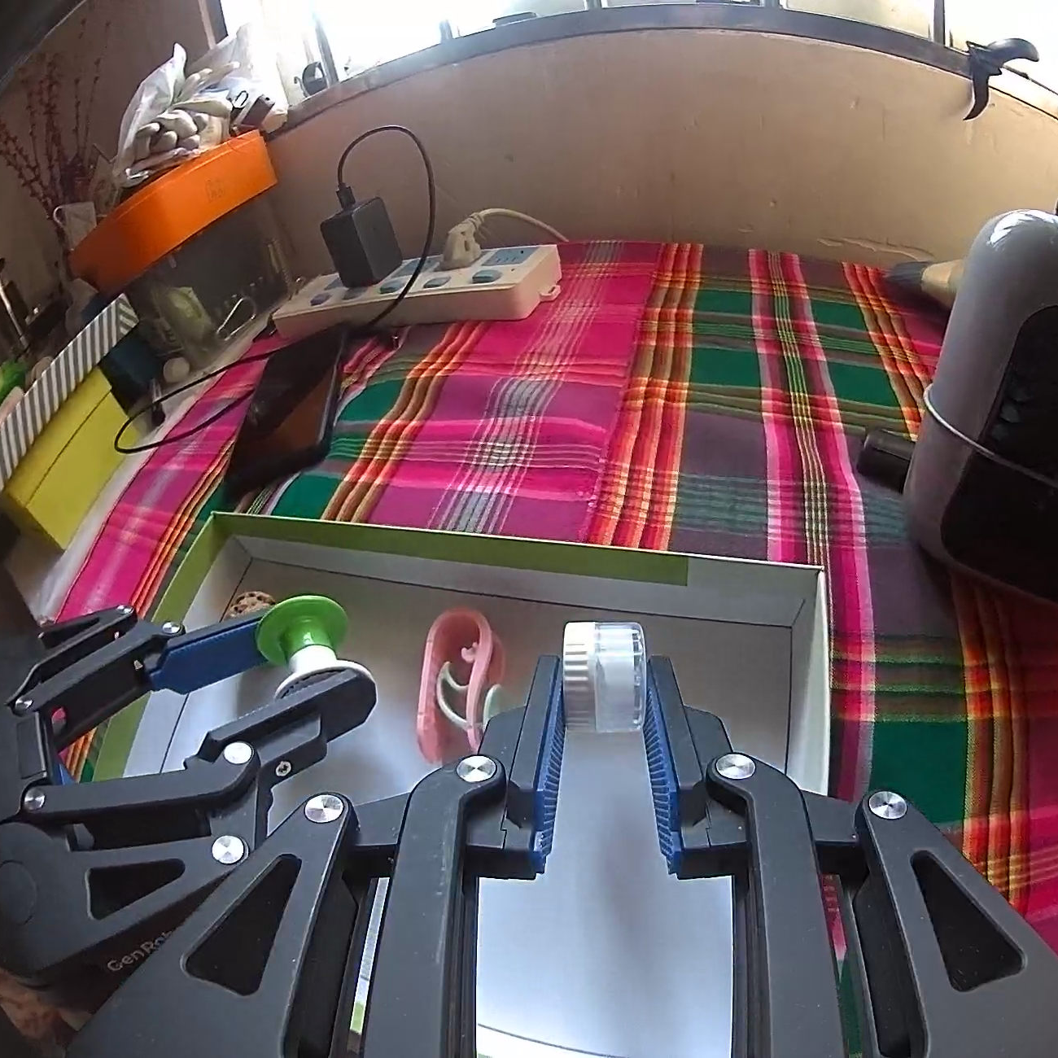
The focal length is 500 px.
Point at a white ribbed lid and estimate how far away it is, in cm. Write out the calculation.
Position in the image: (605, 675)
Endpoints: (604, 622), (604, 733)
Size in the image = 733 − 622 = 111 px
Actual size ≈ 2.6 cm
Distance = focal length × actual size ÷ size in the image = 500 × 2.6 ÷ 111 = 11.7 cm
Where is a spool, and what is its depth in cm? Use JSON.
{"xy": [303, 636], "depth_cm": 13.7}
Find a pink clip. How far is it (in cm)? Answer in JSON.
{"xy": [460, 684], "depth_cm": 14.2}
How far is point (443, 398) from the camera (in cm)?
24.8
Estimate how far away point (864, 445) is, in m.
0.19
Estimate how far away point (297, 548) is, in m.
0.18
